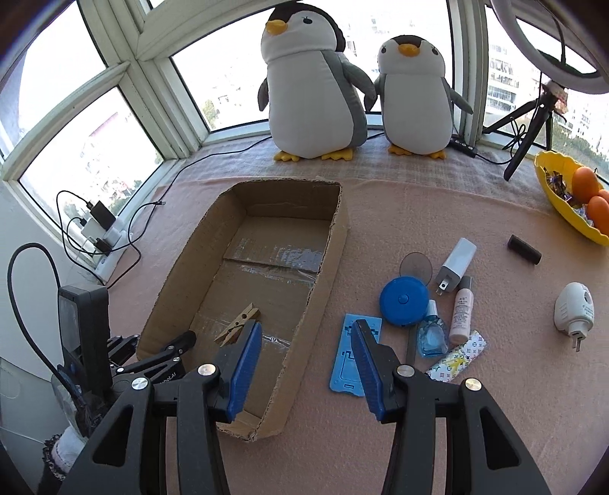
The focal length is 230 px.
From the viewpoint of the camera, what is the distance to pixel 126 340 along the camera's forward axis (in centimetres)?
20.4

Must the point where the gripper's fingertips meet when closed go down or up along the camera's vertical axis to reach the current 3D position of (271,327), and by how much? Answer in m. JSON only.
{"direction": "down", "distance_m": 0.030}

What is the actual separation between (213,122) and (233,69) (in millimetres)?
190

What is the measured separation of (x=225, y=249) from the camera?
0.31 meters

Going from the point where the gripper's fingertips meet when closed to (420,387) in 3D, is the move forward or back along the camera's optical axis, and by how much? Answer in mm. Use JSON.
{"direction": "back", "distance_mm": 65}

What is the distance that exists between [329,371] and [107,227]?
1.773ft

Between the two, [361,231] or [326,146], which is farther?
[326,146]

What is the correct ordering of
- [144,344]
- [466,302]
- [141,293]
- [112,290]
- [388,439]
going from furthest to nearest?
[112,290]
[141,293]
[144,344]
[466,302]
[388,439]

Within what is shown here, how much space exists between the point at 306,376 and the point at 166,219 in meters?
0.41

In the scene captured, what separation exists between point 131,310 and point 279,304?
0.28m

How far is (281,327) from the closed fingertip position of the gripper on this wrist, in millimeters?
114

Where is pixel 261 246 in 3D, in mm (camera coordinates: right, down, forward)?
(-57, -22, 299)

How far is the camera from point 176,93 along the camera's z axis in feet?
1.41

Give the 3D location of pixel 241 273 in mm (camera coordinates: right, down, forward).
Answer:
(-81, 13, 287)

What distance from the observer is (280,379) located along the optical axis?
149mm

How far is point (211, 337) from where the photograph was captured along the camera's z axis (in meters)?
0.25

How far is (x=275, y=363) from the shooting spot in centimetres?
21.7

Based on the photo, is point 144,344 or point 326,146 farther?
point 326,146

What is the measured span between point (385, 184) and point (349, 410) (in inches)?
11.61

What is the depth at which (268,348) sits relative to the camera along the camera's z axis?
22.7 centimetres

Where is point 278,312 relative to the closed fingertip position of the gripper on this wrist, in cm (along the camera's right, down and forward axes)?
(-3.0, 1.5, 11.7)

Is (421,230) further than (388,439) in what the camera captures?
Yes

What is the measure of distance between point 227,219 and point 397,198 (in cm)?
23.8

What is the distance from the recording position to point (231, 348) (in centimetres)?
8.9

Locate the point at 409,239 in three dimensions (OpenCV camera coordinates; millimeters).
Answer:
(124, -28, 259)

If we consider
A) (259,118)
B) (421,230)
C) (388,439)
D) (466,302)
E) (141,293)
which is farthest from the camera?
(259,118)

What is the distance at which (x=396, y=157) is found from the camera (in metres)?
0.35
